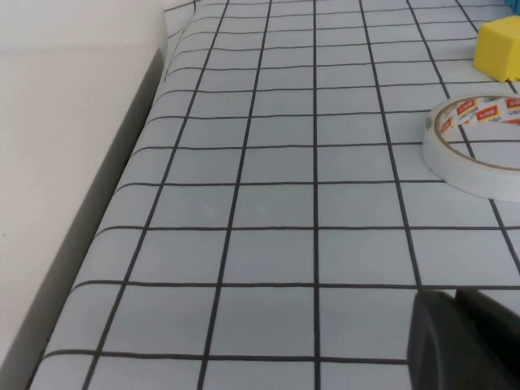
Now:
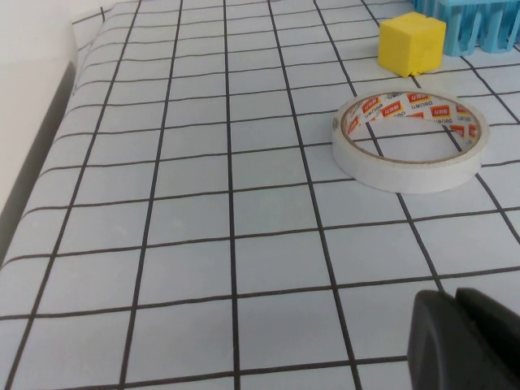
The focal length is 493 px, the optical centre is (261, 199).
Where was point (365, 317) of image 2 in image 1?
hidden
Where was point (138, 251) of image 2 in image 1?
[224, 232]
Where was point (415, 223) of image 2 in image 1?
[508, 231]
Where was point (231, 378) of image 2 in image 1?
[312, 363]
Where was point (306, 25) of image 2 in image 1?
[398, 23]
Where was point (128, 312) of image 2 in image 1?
[213, 288]
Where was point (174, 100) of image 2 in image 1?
[262, 90]
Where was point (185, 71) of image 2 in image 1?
[273, 63]
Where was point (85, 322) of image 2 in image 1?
[173, 293]
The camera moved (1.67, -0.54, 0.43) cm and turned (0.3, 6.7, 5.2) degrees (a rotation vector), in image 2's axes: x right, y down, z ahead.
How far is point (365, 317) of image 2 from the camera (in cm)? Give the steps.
In image 1: hidden, so can't triangulate
Depth by eye ≈ 24.5 cm
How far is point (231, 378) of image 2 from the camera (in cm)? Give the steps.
In image 1: (312, 363)
Lens distortion: small
With the camera's turn undone = (312, 363) rotated by (-0.3, -6.7, -5.2) degrees = (269, 362)
Parallax in x = 269 - 231 = 38 px
Pixels from centre = 269 - 261 = 8 px
Depth = (focal length * move right - pixels from centre * move ahead) / parallax = (493 * 1.67 - 8 * 0.43) / 38 = (823.31 - 3.44) / 38 = 819.87 / 38 = 21.6 cm
